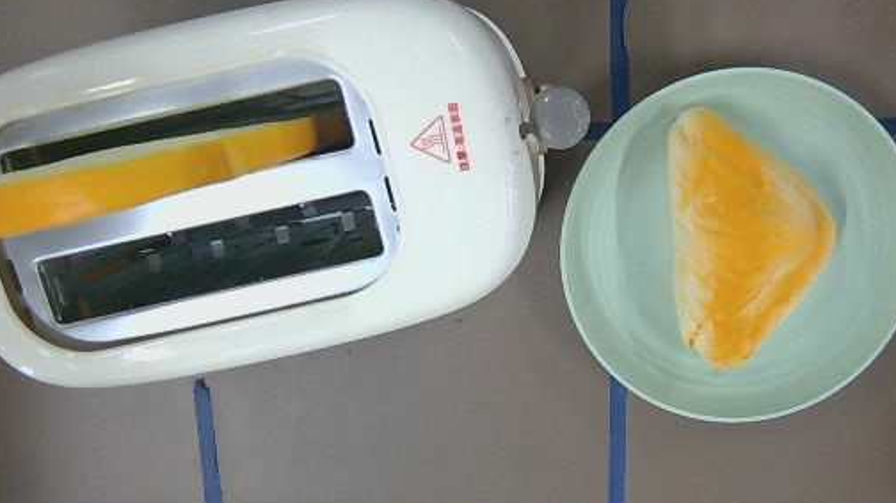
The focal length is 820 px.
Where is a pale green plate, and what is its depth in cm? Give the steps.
Location: (619, 223)
Endpoints: (742, 70), (742, 420)
Span in the image = 420 − 70 = 350 px
True span ≈ 19.7 cm
Distance from the camera = focal length × true span ÷ span in the image = 820 × 19.7 ÷ 350 = 46.2 cm
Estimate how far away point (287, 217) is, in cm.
33.7
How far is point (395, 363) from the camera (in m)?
0.48
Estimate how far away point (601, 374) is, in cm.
48.6
